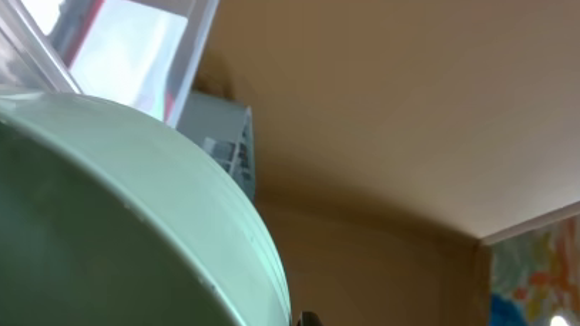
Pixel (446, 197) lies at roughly 39.4 in from the camera.
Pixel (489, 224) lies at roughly 43.4 in from the camera.
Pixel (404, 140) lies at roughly 31.5 in from the camera.
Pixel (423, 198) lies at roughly 40.8 in from the camera.
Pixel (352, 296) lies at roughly 48.5 in from the camera.
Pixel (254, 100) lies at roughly 30.9 in from the camera.
